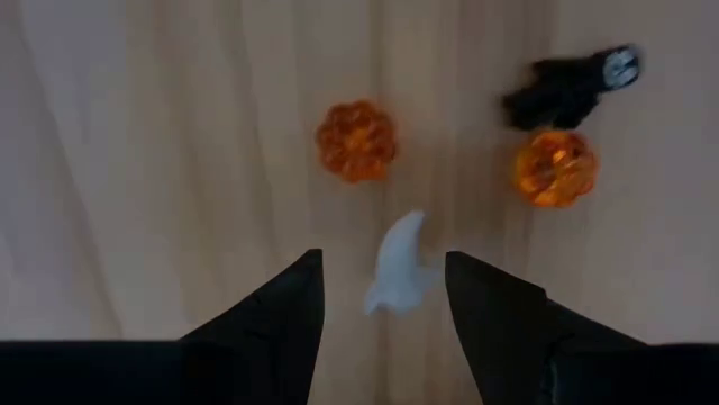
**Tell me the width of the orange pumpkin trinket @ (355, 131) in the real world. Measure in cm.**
2.2 centimetres

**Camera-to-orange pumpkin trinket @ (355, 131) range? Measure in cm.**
10.1 centimetres

